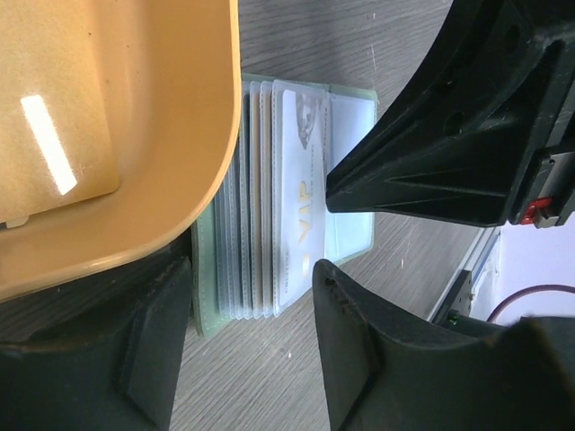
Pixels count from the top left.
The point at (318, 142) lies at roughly 17.8 centimeters from the camera.
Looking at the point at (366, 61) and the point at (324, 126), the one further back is the point at (366, 61).
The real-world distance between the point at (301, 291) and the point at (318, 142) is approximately 6.8 centimeters.
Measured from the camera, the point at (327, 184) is 19.7 centimeters away.
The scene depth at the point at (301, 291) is 17.8 centimeters.
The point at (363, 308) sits 9.4 centimeters from the camera.
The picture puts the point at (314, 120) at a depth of 17.2 centimeters.
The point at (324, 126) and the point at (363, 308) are 11.2 centimeters apart.
